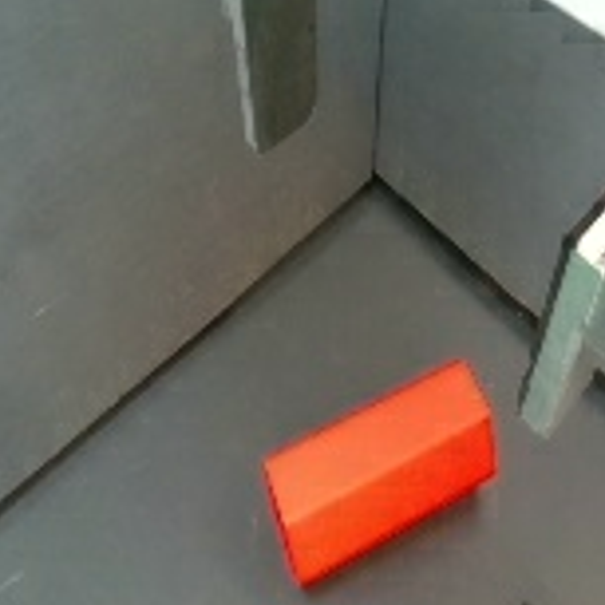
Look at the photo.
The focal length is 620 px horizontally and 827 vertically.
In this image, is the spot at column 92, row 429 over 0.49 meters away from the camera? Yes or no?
No
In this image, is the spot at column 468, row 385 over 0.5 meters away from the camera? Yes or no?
No
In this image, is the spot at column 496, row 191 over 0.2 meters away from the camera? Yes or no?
Yes
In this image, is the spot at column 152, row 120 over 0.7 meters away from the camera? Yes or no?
No
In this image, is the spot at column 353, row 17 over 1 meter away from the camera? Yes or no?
No
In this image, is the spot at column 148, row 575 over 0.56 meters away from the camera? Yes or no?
No
